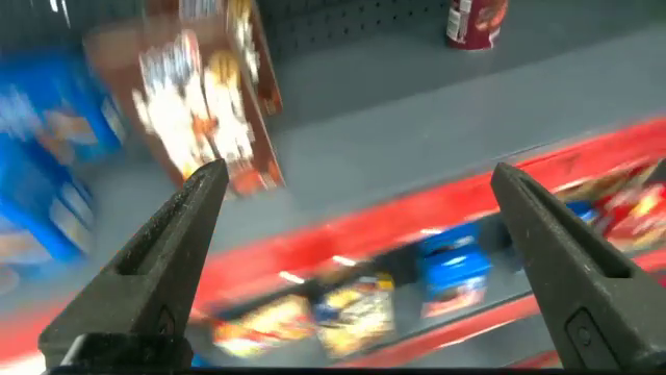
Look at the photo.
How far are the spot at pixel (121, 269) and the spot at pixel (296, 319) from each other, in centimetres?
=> 50.0
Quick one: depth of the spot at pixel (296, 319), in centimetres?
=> 54.3
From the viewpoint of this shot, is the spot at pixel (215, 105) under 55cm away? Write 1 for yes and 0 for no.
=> 1
